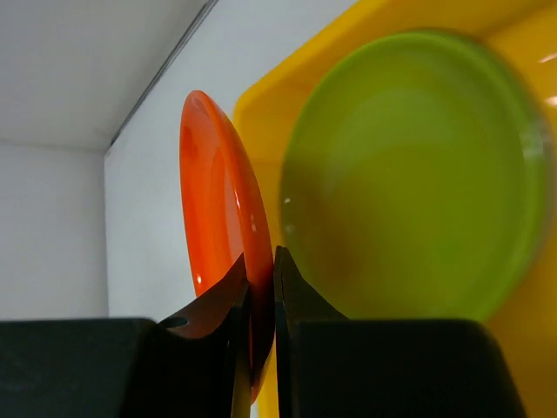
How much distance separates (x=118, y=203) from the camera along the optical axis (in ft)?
2.42

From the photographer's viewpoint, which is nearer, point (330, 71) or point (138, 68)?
point (330, 71)

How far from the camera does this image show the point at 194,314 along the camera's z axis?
0.257 ft

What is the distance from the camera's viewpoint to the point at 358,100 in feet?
0.62

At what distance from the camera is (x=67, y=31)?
1.563 ft

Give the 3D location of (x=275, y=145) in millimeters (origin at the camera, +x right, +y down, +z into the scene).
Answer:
(-4, -51, 269)

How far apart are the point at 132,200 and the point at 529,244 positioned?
654 mm

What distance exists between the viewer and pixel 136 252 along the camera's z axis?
2.080 ft

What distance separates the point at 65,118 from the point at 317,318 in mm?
813

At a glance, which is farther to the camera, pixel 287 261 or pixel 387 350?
pixel 287 261

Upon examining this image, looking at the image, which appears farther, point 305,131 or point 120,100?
point 120,100

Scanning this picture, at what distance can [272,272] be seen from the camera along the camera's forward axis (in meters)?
0.11

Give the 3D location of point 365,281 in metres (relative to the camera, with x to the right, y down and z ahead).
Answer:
(0.049, 0.040, 0.196)

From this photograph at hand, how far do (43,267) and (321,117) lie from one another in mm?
820

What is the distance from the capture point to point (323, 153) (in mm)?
215

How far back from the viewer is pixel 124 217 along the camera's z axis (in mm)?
700

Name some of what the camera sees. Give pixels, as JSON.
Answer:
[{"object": "green plate", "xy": [409, 174]}]

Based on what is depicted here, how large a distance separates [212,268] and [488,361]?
8.37 inches
